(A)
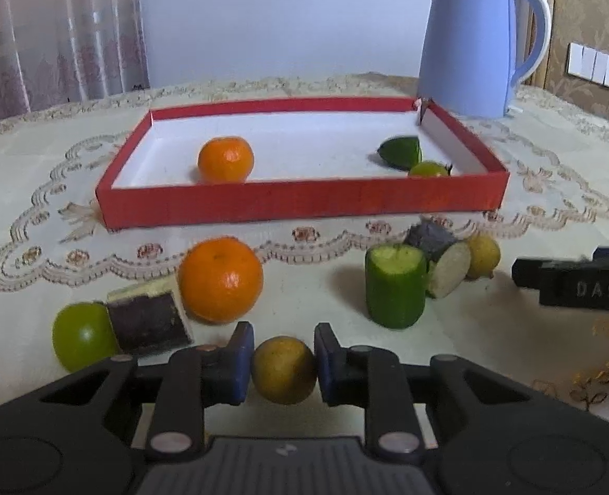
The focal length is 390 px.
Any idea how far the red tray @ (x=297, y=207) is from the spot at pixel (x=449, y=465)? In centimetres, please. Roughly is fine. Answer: ~22 cm.
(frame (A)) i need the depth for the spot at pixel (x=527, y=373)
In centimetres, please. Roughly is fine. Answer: ~16 cm.
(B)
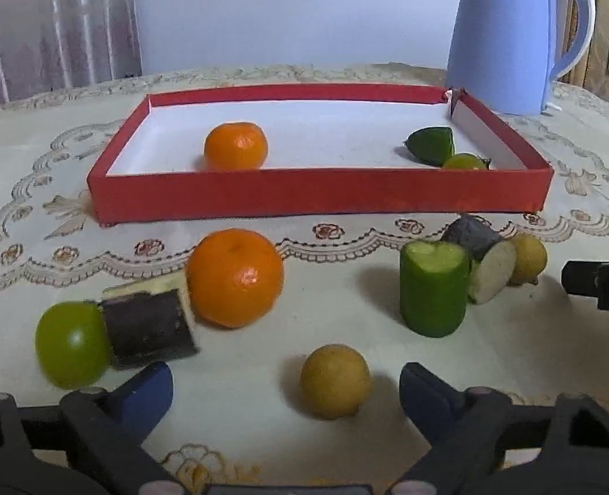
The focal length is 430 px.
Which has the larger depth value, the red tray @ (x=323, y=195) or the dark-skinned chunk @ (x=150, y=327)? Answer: The red tray.
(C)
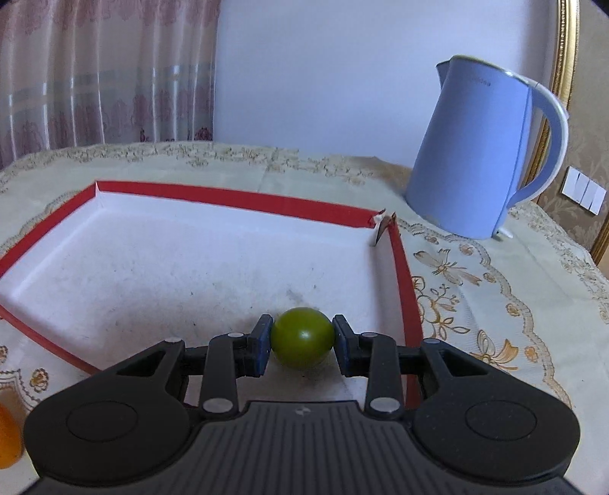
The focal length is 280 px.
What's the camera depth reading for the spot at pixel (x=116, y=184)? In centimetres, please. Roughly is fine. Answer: ~25 cm.
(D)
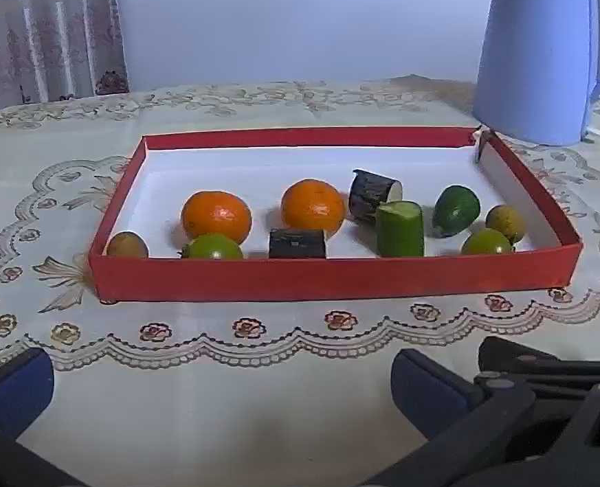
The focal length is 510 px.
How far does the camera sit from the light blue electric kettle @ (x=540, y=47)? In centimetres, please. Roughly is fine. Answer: ~49 cm.
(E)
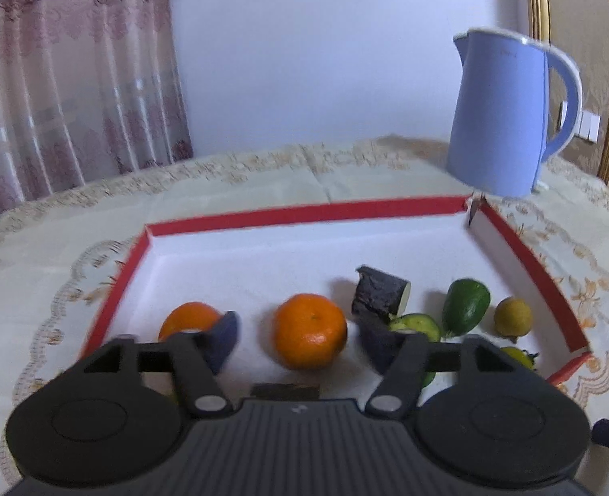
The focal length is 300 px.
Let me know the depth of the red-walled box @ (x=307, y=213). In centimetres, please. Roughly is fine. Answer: ~25 cm.
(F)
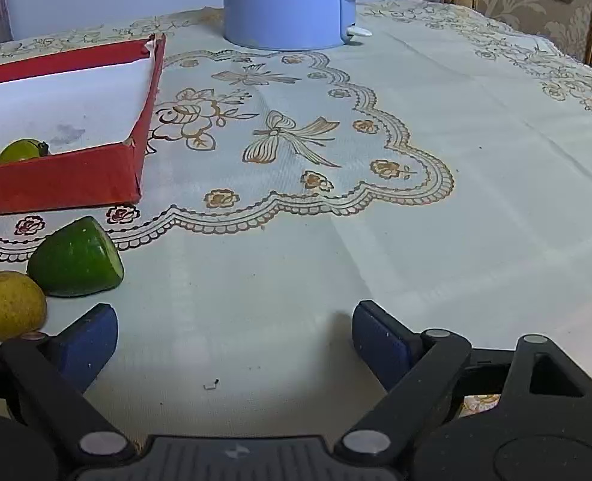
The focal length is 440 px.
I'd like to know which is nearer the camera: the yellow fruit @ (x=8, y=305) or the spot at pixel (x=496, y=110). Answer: The yellow fruit @ (x=8, y=305).
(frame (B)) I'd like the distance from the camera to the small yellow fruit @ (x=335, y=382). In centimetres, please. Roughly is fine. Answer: ~14 cm.
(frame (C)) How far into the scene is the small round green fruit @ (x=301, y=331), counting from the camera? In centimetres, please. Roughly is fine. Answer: ~12 cm.
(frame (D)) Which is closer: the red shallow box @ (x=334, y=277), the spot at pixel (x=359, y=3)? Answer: The red shallow box @ (x=334, y=277).
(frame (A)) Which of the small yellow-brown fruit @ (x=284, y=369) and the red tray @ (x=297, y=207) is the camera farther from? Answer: The red tray.
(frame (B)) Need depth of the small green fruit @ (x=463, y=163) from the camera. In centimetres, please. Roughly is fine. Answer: ~27 cm.
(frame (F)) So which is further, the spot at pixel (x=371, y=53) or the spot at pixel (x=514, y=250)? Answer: The spot at pixel (x=371, y=53).
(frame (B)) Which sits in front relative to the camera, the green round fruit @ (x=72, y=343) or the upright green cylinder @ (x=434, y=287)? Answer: The green round fruit.
